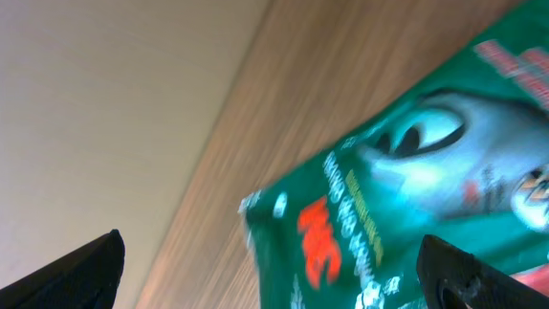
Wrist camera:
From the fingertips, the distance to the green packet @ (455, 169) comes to 13.8 cm.
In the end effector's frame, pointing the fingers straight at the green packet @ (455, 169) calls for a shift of 10.7 cm to the right and 2.1 cm down.
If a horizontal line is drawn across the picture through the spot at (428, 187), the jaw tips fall below it.
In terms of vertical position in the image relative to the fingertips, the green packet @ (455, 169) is further up.
